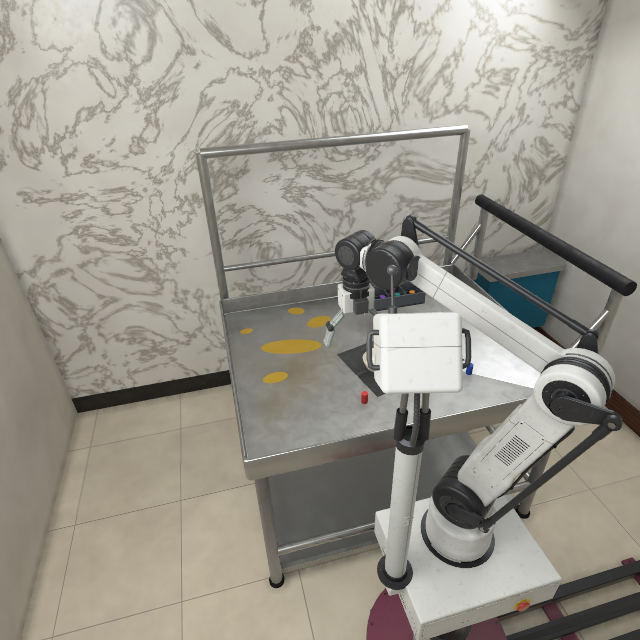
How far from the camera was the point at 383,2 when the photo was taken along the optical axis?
210.5cm

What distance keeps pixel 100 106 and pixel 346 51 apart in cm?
115.2

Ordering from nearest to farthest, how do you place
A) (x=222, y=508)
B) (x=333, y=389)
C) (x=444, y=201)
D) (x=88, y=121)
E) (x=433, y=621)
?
(x=433, y=621), (x=333, y=389), (x=88, y=121), (x=222, y=508), (x=444, y=201)

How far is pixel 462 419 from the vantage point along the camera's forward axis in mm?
1627

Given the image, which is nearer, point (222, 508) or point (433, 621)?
point (433, 621)

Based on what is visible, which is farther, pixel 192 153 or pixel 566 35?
pixel 566 35

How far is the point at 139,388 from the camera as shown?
2886 mm

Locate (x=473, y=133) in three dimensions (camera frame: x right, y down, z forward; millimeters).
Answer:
(851, -1034, 2552)

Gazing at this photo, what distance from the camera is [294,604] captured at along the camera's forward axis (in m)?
1.902

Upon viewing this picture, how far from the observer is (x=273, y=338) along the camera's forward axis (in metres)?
2.163

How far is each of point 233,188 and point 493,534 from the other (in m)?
1.928

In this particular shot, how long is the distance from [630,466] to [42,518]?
2.957 metres

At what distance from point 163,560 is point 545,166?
2968 millimetres

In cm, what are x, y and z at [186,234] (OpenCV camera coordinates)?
(-70.9, -45.4, 244.6)

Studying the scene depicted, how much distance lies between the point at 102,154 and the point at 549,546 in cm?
272.1

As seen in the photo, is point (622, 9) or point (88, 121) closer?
point (88, 121)

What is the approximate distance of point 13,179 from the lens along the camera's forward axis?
6.912ft

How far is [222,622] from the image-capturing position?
72.94 inches

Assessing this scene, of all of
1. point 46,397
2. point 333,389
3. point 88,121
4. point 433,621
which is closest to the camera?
point 433,621

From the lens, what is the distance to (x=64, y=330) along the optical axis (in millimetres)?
2559

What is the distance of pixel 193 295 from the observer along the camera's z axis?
2645 mm

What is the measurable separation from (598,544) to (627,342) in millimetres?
1118

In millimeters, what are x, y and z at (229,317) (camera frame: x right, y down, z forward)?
(-457, -13, 2325)
